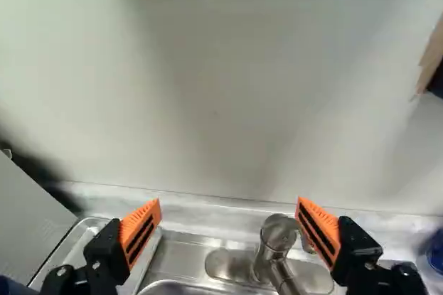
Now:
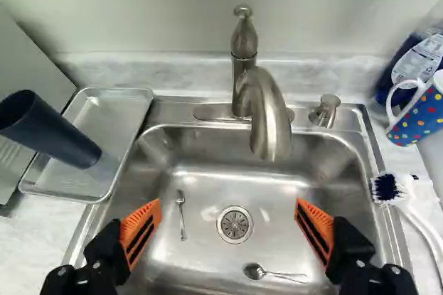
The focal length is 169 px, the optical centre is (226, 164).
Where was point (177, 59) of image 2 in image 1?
[193, 203]
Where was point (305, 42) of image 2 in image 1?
[339, 201]
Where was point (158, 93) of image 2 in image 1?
[169, 227]
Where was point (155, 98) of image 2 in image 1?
[163, 236]
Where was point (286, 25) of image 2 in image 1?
[319, 189]
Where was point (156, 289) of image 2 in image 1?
out of view
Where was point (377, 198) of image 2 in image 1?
out of view
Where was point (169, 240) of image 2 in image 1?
out of view
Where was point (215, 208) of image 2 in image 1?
out of view
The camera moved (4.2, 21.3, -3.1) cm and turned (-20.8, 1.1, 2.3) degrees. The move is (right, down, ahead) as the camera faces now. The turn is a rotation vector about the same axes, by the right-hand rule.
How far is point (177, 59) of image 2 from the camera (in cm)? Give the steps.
In image 1: (193, 203)
Lens distortion: small
With the camera's turn undone = (193, 203) rotated by (20.8, -1.1, -2.3) degrees = (191, 142)
Shift in y = 142 - 59 = 83 px
Pixels from centre = 142 - 164 = -22 px
Depth = (focal length * move down - pixels from centre * move ahead) / shift = (169 * 21.3 - (-22) * (-3.1)) / 83 = (3599.7 - 68.2) / 83 = 3531.5 / 83 = 42.5 cm
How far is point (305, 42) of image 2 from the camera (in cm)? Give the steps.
In image 1: (339, 201)
Lens distortion: small
With the camera's turn undone = (339, 201) rotated by (20.8, -1.1, -2.3) degrees = (334, 134)
Shift in y = 134 - 42 = 92 px
Pixels from centre = 134 - 164 = -30 px
Depth = (focal length * move down - pixels from centre * move ahead) / shift = (169 * 21.3 - (-30) * (-3.1)) / 92 = (3599.7 - 93) / 92 = 3506.7 / 92 = 38.1 cm
